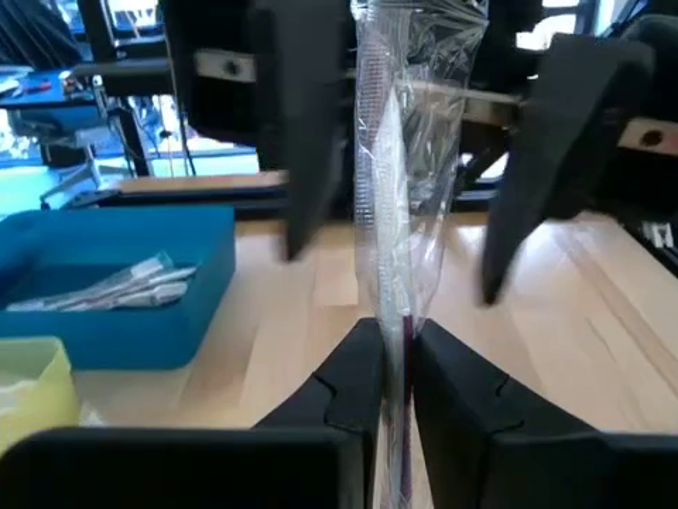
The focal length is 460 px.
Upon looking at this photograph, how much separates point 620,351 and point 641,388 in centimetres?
4.1

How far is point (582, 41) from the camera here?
0.123 meters

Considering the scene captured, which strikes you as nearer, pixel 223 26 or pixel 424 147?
pixel 424 147

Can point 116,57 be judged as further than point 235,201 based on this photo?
Yes

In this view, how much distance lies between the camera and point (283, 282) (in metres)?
0.490

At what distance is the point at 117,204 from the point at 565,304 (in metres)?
0.590

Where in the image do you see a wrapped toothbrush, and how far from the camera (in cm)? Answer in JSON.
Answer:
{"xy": [391, 212], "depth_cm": 9.5}

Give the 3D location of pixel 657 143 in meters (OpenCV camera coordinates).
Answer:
(0.101, -0.035, 0.141)

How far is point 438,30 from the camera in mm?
95

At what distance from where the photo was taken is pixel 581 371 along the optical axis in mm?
357

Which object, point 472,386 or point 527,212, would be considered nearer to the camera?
point 472,386

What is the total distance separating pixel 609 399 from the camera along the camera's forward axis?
33.2 cm

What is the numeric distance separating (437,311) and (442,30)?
0.360m

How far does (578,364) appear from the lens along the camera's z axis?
364 millimetres

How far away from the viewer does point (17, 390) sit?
0.324 metres

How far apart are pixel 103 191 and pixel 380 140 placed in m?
0.684

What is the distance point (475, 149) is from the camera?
16.6 centimetres

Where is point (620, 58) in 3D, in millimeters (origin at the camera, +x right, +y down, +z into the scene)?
(75, -52, 119)
